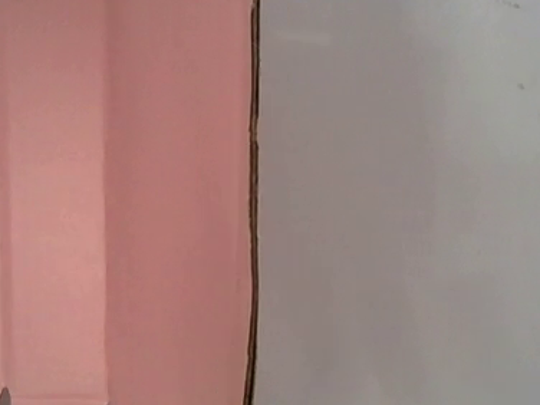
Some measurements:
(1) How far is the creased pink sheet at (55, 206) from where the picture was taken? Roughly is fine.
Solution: Depth: 0.22 m.
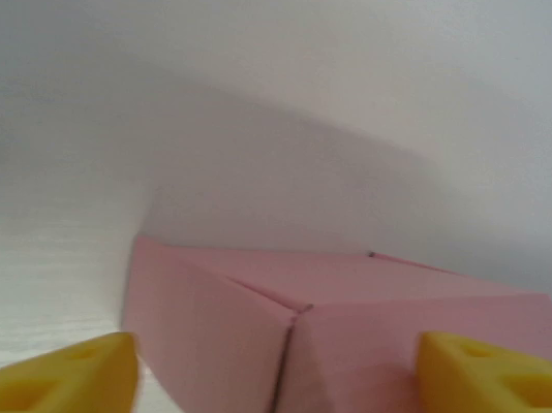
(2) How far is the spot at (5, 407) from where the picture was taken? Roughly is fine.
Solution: Depth: 0.07 m.
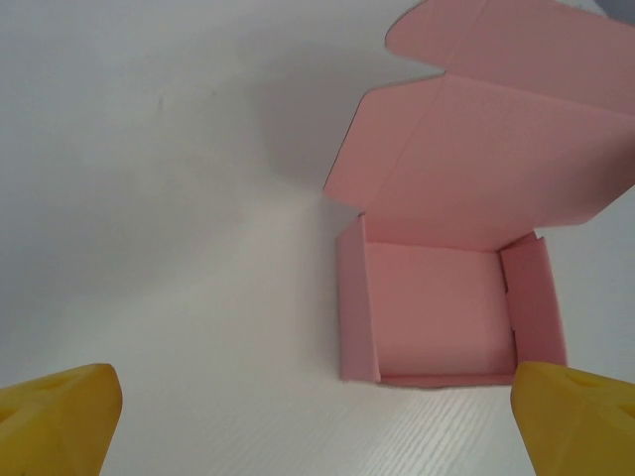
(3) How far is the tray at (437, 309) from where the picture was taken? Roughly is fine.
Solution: Depth: 0.30 m.
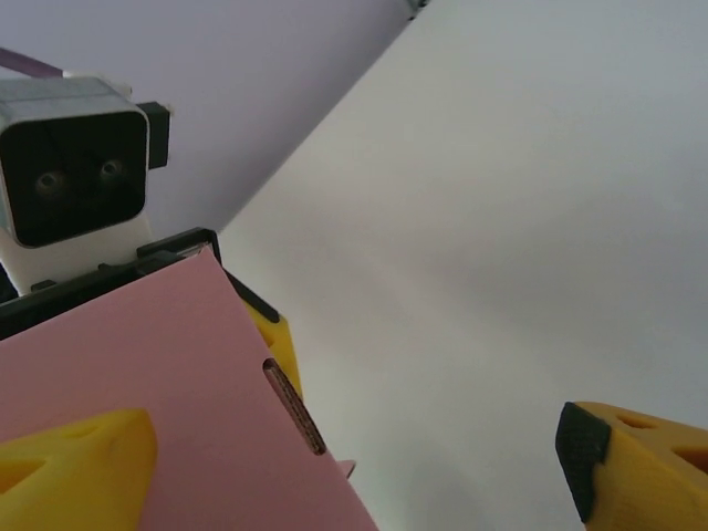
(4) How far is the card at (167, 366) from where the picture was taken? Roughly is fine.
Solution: Depth: 0.10 m.
